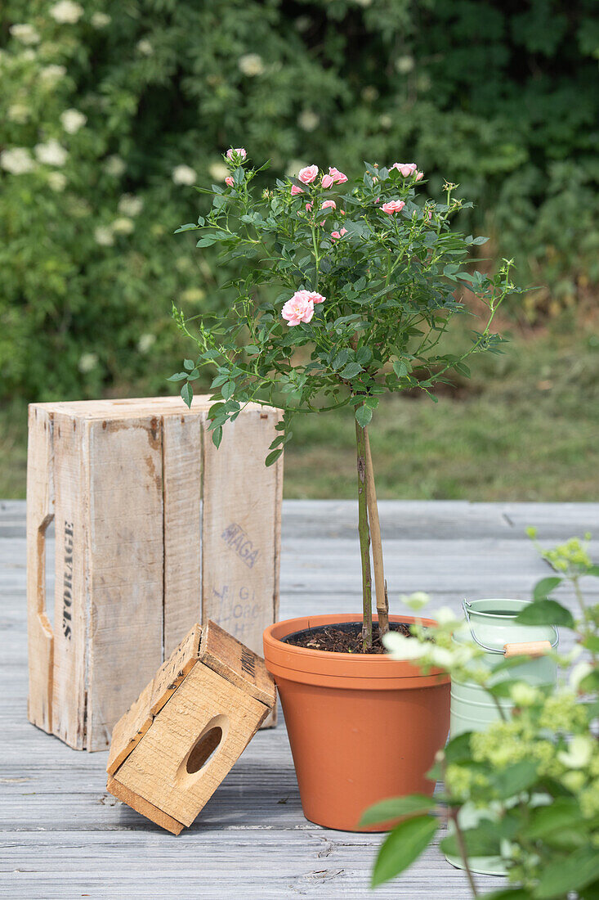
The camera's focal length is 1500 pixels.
> Which is nearer to us in this shot, the potted miniature rose tree or the wooden crate located at (140,548)?
The potted miniature rose tree
> How long is the mint green metal bucket located at (477,701), measured along its longest visible side?
0.26 m
> The potted miniature rose tree, length end to end?
0.65 m
